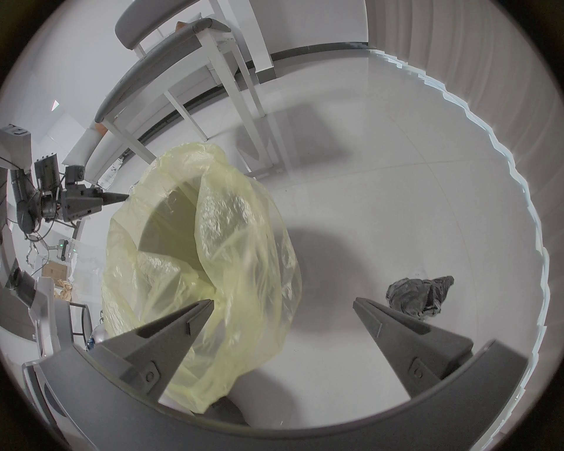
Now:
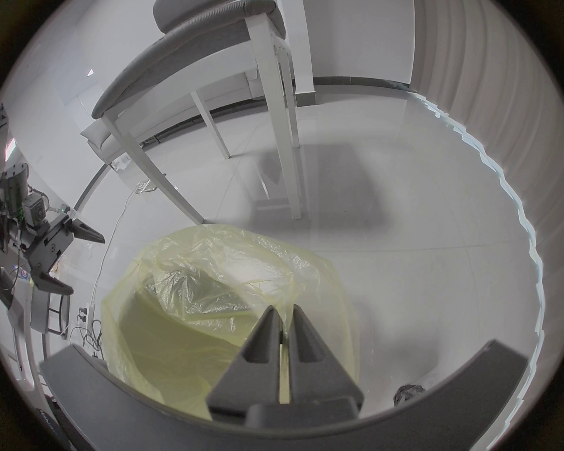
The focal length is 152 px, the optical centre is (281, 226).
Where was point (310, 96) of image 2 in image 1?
[269, 71]
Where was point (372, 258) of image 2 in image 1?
[335, 180]
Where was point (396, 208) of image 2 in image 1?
[352, 142]
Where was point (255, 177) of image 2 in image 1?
[232, 148]
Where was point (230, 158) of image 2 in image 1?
[208, 140]
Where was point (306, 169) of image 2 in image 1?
[272, 131]
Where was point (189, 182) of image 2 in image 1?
hidden
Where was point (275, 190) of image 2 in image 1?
[249, 152]
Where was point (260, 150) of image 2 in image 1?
[232, 127]
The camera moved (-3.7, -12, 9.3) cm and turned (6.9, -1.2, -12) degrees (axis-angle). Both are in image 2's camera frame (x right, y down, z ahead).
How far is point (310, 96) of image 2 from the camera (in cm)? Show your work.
Same point in image 1: (269, 71)
Lens distortion: too large to triangulate
Estimated depth ≈ 81.4 cm
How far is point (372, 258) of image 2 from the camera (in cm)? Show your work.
Same point in image 1: (335, 180)
Lens distortion: too large to triangulate
Estimated depth ≈ 32.6 cm
